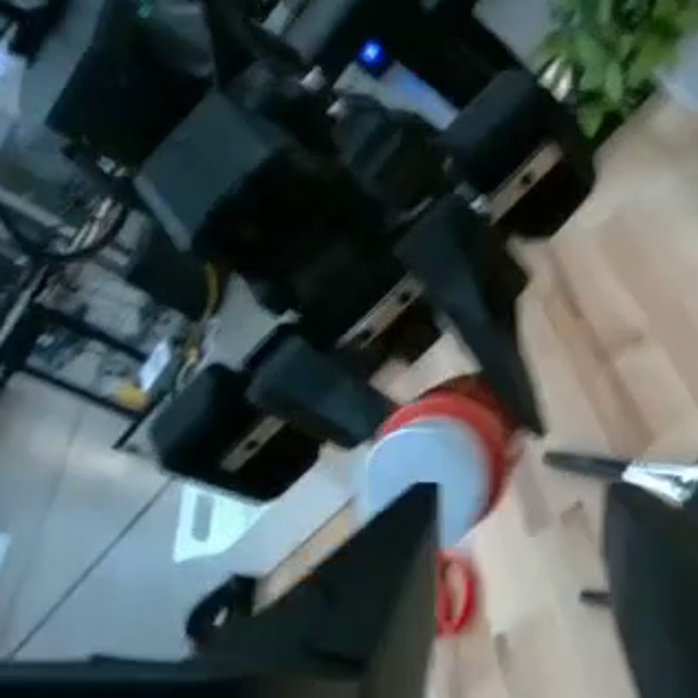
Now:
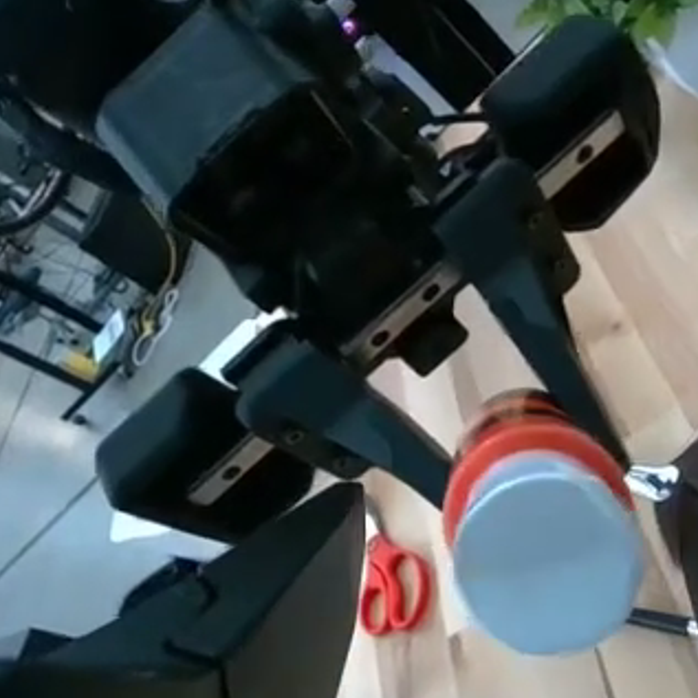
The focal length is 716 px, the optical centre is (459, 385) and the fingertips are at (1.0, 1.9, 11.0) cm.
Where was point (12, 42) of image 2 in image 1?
[82, 112]
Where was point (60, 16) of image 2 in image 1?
[117, 91]
